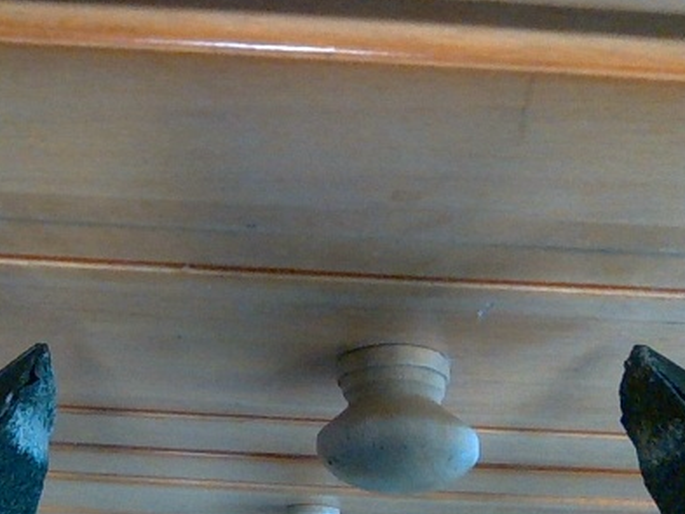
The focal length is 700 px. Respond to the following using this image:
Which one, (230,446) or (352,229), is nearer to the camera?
(352,229)

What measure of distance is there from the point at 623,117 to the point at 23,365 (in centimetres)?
7.3

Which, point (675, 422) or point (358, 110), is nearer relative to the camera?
point (358, 110)

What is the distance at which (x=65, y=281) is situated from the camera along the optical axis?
92 mm

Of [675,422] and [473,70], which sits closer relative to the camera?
[473,70]

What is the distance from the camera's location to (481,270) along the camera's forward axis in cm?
9.1

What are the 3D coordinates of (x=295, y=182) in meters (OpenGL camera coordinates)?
(-0.005, 0.008, -0.071)

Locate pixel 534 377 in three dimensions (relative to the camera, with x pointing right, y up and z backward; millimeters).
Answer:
(33, -20, -125)

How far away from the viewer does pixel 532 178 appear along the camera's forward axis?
2.86 inches

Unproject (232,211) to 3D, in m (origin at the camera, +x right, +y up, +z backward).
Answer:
(-0.012, 0.005, -0.077)

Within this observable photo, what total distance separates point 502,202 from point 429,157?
0.012 m

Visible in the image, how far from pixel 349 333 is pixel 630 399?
0.040 m

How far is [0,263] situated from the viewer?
8.8 centimetres

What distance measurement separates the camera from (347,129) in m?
0.065

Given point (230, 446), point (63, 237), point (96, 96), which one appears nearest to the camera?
point (96, 96)

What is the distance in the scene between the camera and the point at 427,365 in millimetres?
114

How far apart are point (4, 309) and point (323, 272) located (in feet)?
0.160

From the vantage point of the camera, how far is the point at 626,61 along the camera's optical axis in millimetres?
61

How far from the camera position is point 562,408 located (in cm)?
13.9

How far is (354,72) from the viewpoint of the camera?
0.197ft

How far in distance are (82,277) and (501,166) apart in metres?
0.056

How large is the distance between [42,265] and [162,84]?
4.1cm

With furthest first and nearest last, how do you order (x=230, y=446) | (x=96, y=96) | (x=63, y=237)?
(x=230, y=446) → (x=63, y=237) → (x=96, y=96)
